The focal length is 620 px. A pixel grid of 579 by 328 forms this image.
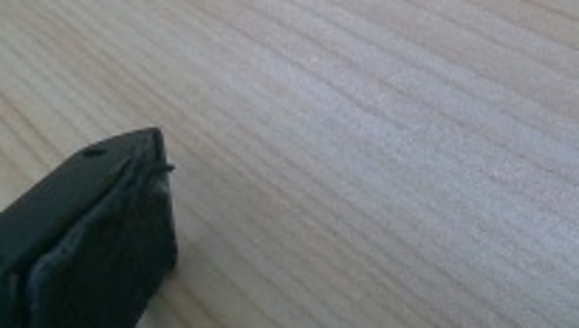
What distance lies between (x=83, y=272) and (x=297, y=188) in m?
0.047

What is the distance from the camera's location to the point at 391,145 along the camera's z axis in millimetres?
110

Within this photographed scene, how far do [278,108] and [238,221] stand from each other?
0.022 metres

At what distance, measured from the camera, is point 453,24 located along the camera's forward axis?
0.118 m

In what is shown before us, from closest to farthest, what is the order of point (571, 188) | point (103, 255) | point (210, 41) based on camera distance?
point (103, 255)
point (571, 188)
point (210, 41)

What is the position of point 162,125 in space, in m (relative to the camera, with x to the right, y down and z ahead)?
(-0.023, -0.007, 0.118)

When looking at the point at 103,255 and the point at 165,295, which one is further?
the point at 165,295

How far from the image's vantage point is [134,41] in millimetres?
126

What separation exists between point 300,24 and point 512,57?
0.139 ft

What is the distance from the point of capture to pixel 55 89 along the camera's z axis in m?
0.124

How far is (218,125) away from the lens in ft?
0.382

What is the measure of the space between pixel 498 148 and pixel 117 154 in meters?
0.064

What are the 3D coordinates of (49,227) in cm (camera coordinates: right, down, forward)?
(-2.4, 0.6, 6.7)

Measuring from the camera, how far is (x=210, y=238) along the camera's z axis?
0.108 metres

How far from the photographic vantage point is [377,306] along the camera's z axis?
100 millimetres

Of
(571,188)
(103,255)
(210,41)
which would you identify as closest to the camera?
(103,255)

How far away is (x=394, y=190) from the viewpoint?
0.107 metres

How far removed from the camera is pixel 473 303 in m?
0.098

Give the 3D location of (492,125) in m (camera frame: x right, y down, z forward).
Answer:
(0.037, -0.007, 0.108)

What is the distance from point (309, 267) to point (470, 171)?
1.28 inches

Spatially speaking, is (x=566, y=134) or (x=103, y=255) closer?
(x=103, y=255)

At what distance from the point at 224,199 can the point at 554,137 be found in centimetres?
6.0

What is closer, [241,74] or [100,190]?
[100,190]
